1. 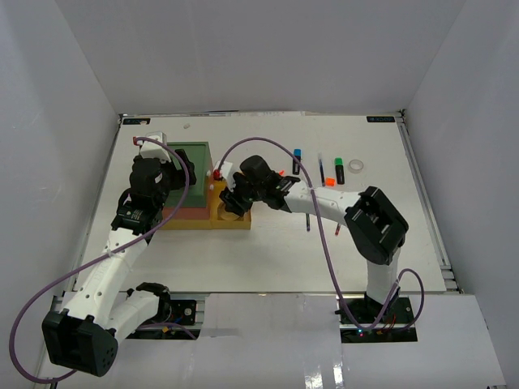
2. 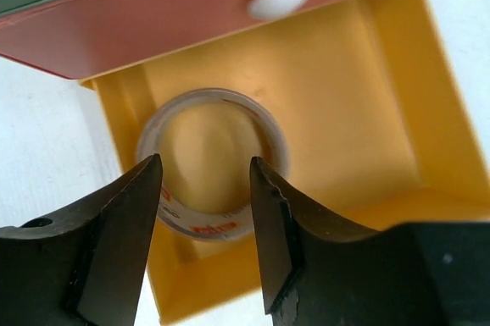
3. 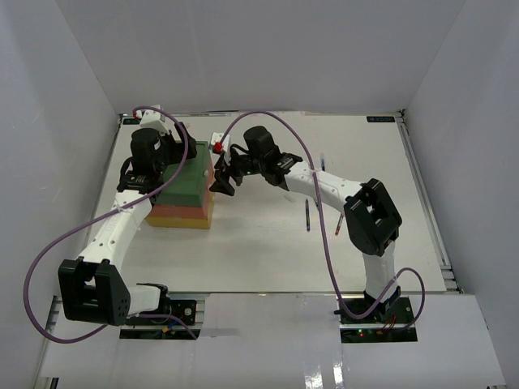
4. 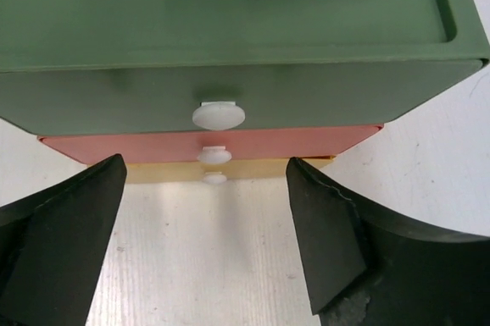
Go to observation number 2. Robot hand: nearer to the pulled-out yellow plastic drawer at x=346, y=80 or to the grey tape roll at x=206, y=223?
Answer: the grey tape roll
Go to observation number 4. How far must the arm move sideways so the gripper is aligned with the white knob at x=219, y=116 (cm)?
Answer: right 0.6 cm
